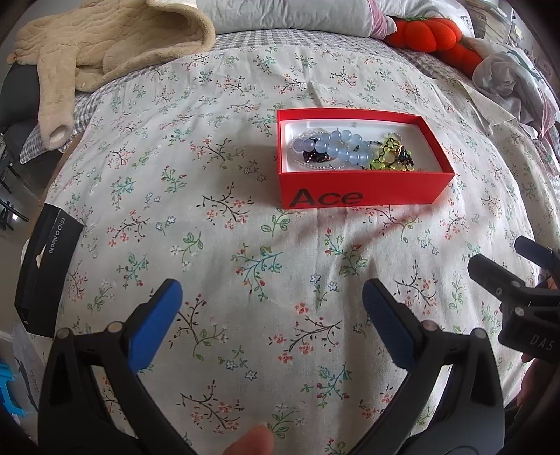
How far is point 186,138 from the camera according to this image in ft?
0.891

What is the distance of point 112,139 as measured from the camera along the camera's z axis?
0.302 metres

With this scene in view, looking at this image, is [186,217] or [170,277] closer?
[170,277]

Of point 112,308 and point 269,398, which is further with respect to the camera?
point 112,308

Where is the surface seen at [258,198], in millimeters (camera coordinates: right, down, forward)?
(-13, -23, 222)

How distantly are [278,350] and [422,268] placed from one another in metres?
0.155

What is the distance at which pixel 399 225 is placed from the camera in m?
0.185

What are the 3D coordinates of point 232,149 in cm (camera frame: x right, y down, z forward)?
(-4.6, -8.7, 25.3)

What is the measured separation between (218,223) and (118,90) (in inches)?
19.90

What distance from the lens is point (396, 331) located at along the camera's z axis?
6.3cm

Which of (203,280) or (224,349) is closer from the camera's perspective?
(224,349)

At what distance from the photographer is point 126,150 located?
0.885 feet

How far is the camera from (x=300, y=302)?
0.567ft

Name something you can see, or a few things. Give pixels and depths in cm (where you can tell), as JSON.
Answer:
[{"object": "flower-printed bedspread", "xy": [223, 182], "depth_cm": 22.8}, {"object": "beige fleece garment", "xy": [105, 46]}, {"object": "black rectangular carton", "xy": [46, 272]}, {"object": "pale blue bead bracelet", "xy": [336, 145]}]

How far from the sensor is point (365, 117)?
20.5cm

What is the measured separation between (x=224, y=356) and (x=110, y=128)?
19.04 inches

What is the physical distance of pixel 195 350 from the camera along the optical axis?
0.149 meters

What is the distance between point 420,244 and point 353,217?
0.079 metres
